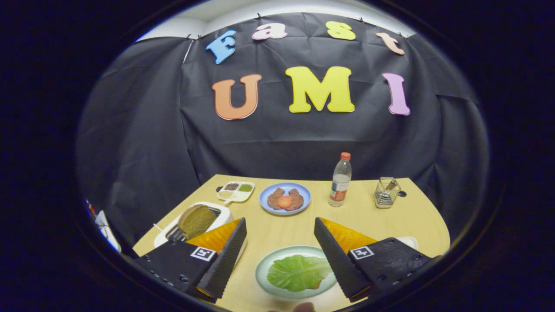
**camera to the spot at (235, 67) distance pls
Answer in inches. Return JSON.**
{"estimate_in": 26.4}

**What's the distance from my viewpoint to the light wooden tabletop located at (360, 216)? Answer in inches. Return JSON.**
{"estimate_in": 15.6}

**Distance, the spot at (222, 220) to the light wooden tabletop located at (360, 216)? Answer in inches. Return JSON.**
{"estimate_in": 17.3}

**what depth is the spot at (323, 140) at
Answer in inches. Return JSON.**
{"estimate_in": 29.0}

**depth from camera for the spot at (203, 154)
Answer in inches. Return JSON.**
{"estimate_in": 33.9}

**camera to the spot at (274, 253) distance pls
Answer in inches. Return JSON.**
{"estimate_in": 11.0}

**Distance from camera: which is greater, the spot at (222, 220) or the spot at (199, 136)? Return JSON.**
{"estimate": "spot at (199, 136)"}

